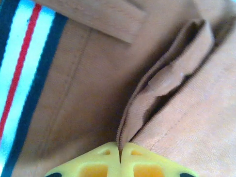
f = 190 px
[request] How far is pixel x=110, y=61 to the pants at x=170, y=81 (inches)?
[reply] about 1.2 inches
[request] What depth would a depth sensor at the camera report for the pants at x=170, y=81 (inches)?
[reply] about 3.7 inches
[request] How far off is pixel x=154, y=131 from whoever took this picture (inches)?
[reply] about 4.0 inches
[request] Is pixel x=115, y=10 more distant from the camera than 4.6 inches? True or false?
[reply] false
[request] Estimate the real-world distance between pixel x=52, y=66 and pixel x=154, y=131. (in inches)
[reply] about 2.4 inches
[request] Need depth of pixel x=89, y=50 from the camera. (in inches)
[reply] about 3.4 inches
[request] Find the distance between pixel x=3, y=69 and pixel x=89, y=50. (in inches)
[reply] about 1.5 inches
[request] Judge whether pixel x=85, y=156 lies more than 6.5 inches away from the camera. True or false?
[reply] false
